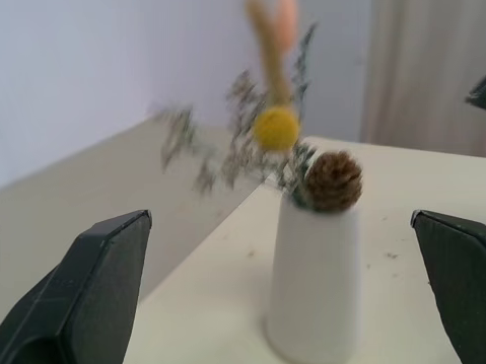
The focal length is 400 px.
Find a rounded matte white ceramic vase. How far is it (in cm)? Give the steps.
Pixel: (315, 307)
Edges: (273, 278), (359, 288)
Size in pixels = sqrt((359 - 273)**2 + (288 - 278)**2) = 87 px
Physical size ~ 6.8 cm
Depth = focal length * physical size / size in pixels = 400 * 6.8 / 87 = 31.3 cm
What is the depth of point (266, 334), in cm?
35.3
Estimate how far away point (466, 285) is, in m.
0.081
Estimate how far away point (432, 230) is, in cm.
9.4
